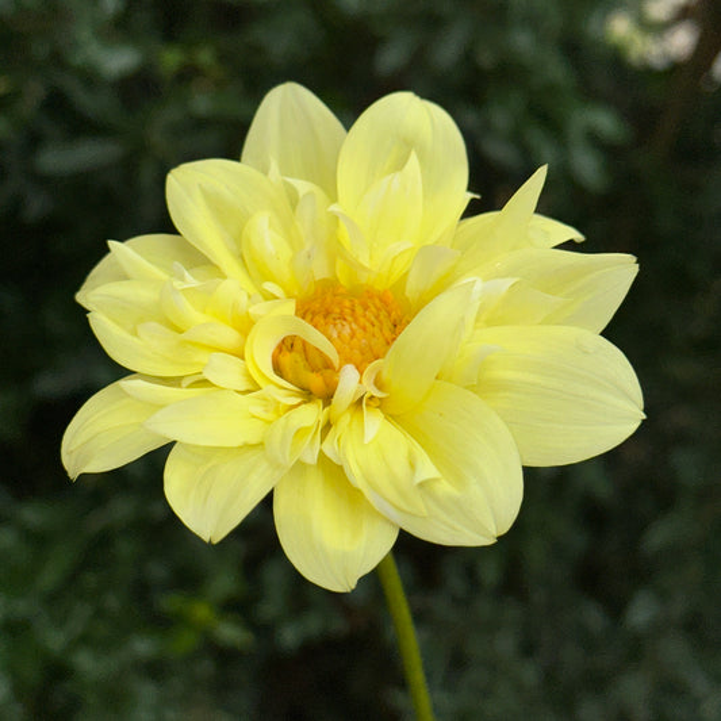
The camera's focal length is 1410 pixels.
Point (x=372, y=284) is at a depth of 262 millimetres.
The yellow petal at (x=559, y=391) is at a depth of 231 millimetres.
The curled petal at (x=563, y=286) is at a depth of 241 millimetres.
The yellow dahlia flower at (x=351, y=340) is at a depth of 253 millimetres.
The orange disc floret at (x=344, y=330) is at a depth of 254 millimetres.
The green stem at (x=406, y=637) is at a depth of 245 millimetres.
